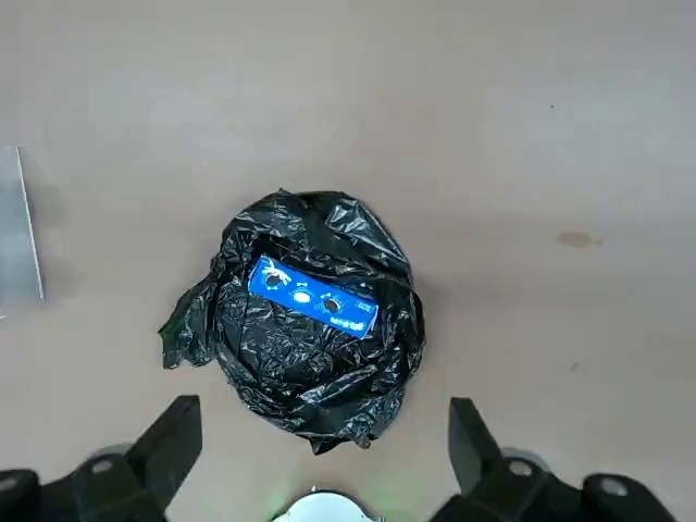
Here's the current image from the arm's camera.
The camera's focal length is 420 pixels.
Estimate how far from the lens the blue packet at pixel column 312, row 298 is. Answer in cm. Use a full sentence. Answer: The blue packet at pixel column 312, row 298 has a depth from the camera of 57.8 cm.
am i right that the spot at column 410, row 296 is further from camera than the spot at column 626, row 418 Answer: no
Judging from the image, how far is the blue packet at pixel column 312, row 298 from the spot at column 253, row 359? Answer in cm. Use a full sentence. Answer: Between the blue packet at pixel column 312, row 298 and the spot at column 253, row 359, the distance is 16.7 cm.
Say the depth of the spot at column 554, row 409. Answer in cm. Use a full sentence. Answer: The depth of the spot at column 554, row 409 is 68.5 cm.
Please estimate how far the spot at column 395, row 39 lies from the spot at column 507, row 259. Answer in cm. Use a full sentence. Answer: A straight line from the spot at column 395, row 39 to the spot at column 507, row 259 would be 34.6 cm long.
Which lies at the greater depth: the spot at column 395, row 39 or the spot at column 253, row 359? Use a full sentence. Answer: Between the spot at column 395, row 39 and the spot at column 253, row 359, the more distant from the lens is the spot at column 253, row 359.
